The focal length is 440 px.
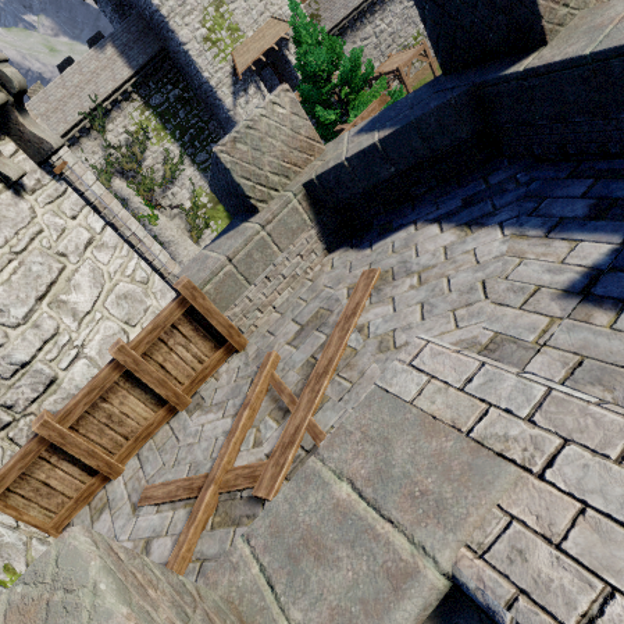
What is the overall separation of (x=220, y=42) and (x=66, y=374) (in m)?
32.9

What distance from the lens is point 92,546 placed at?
1546 millimetres

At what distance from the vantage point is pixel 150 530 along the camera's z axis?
4399mm

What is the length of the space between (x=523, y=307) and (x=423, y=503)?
2.46 m

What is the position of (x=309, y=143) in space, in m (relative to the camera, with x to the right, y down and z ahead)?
(-0.06, -2.27, 6.24)

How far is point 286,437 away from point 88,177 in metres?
7.81

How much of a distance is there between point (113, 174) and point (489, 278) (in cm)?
3435

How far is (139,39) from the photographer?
105 ft

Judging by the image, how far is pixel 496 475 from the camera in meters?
1.90

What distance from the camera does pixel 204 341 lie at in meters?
5.76

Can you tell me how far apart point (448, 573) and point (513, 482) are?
46cm

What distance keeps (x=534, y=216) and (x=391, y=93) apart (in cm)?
1772

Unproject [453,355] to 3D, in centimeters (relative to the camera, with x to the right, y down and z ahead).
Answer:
(79, 25, 254)

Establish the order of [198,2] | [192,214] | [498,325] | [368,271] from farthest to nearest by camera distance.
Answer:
[192,214], [198,2], [368,271], [498,325]

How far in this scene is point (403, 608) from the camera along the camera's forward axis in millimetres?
1722

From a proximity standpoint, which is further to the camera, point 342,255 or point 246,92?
point 246,92

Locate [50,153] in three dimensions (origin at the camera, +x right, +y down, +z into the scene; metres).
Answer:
(-4.25, -2.55, 7.18)

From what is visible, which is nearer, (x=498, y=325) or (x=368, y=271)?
(x=498, y=325)

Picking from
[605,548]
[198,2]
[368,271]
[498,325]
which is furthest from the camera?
[198,2]

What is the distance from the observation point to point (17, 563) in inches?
170

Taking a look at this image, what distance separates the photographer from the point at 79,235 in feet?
24.3

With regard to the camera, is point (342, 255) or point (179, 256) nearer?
point (342, 255)

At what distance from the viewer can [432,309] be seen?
4453mm
